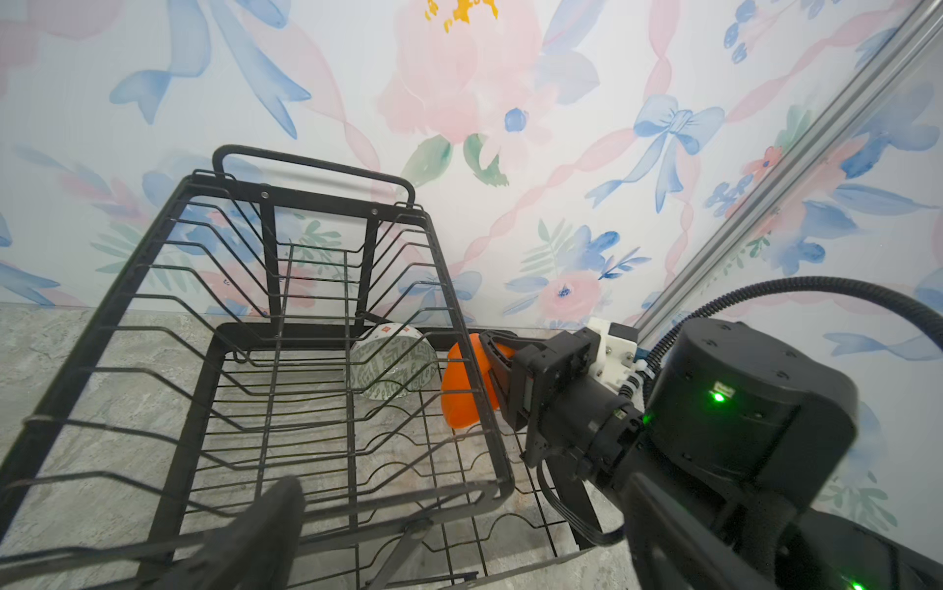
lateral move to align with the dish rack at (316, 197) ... 134 millimetres to the left.
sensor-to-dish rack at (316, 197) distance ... 307 millimetres.
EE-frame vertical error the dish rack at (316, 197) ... 33 millimetres up.
